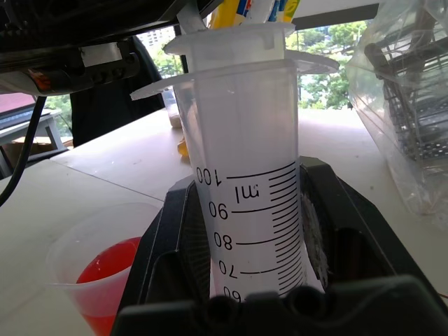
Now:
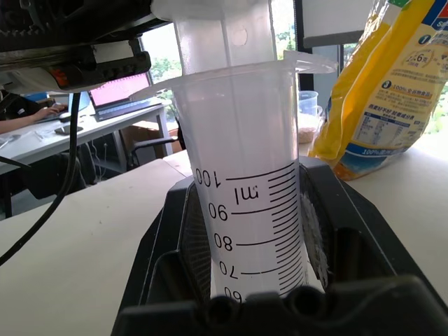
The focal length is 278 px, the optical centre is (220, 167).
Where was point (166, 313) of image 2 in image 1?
on the gripper
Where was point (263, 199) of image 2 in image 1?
moved
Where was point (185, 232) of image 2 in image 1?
on the gripper
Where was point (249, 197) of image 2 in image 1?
moved
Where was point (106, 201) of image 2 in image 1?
out of view
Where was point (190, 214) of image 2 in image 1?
on the gripper
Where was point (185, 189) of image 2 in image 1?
on the gripper
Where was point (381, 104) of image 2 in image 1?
hidden
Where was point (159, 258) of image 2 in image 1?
on the gripper
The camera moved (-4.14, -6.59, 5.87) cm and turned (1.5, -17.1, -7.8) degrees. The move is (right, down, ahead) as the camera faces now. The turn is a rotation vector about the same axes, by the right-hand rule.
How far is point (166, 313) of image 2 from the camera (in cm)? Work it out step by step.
In image 1: it moves with the camera, so can't triangulate
Depth by eye ≈ 5.8 cm
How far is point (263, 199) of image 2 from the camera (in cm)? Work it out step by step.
In image 1: it moved, so can't triangulate
Depth by eye ≈ 7.5 cm
